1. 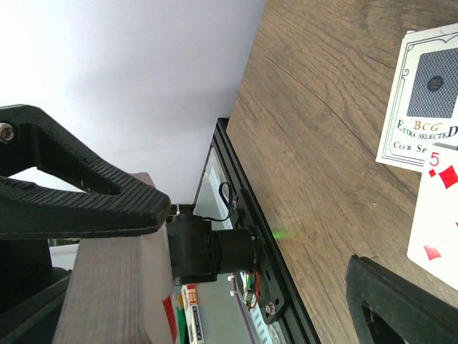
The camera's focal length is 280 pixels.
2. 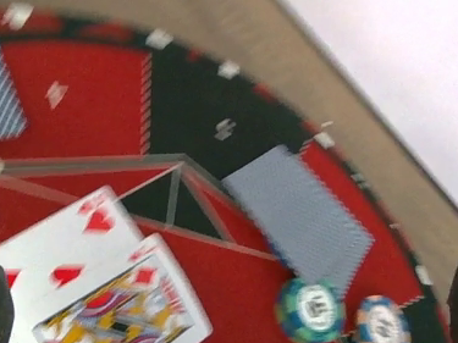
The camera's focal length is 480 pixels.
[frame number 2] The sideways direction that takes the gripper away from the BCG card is right.
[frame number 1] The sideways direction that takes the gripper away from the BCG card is left.
